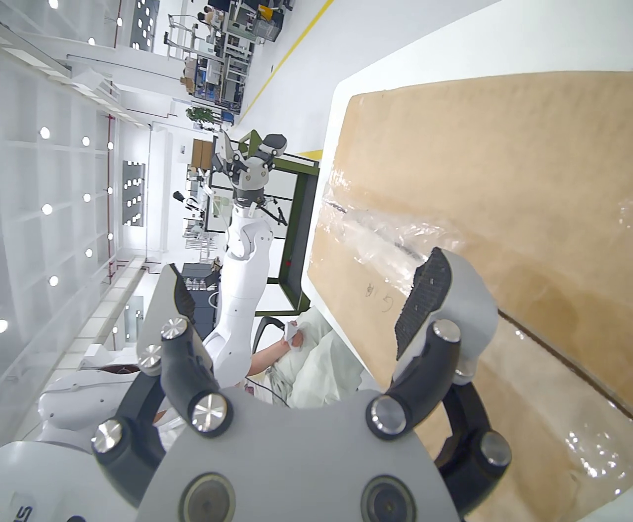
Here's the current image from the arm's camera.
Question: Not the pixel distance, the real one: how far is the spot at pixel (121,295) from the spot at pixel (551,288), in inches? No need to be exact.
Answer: 293 in.

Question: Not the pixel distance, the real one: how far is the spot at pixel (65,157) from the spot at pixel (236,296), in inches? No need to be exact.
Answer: 239 in.

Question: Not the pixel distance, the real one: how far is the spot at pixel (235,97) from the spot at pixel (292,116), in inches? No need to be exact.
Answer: 133 in.

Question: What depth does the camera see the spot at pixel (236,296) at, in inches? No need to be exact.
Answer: 21 in.

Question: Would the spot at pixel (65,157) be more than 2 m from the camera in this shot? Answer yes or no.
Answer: Yes.

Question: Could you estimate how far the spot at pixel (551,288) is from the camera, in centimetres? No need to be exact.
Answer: 10 cm.

